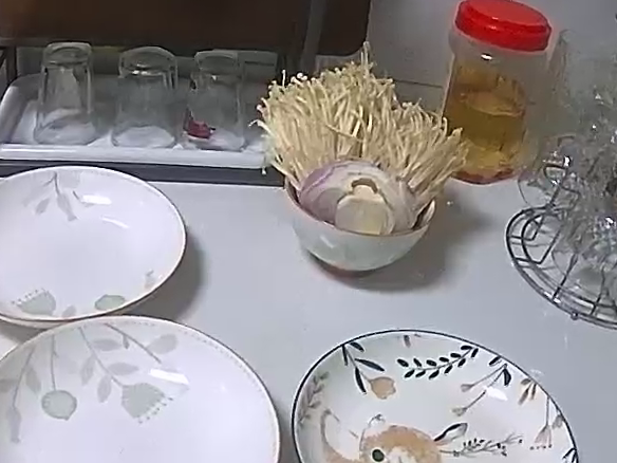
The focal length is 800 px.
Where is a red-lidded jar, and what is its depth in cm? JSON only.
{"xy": [496, 38], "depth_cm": 69.3}
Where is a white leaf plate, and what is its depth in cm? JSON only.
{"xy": [431, 444], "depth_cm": 50.9}
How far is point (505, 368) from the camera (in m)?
0.55
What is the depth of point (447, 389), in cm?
54.6
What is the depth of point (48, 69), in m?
0.64
